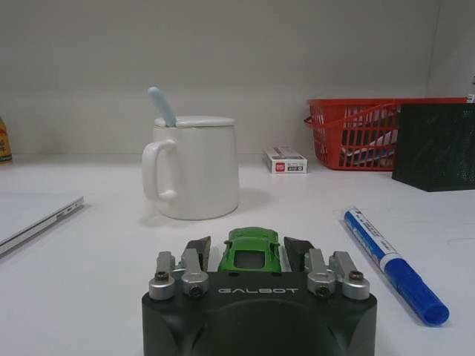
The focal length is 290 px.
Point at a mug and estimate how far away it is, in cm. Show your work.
Pixel: (194, 166)
Endpoints: (190, 116), (190, 219)
Apparent size = 219 − 116 = 103 px
True size ≈ 9.8 cm
Distance = focal length × true size ÷ apparent size = 290 × 9.8 ÷ 103 = 27.6 cm
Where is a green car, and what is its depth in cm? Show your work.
Pixel: (251, 249)
Endpoints: (225, 249), (278, 250)
Apparent size = √((278 − 225)² + (250 − 249)²) = 53 px
True size ≈ 3.5 cm
Distance = focal length × true size ÷ apparent size = 290 × 3.5 ÷ 53 = 19.2 cm
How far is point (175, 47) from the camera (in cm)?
60.3
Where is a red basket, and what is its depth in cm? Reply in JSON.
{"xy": [357, 132], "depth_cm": 45.3}
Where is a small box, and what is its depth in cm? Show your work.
Pixel: (286, 160)
Endpoints: (269, 160), (307, 159)
Apparent size = √((307 − 269)² + (160 − 159)²) = 38 px
True size ≈ 6.0 cm
Distance = focal length × true size ÷ apparent size = 290 × 6.0 ÷ 38 = 45.8 cm
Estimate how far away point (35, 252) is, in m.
0.225
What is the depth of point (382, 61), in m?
0.584
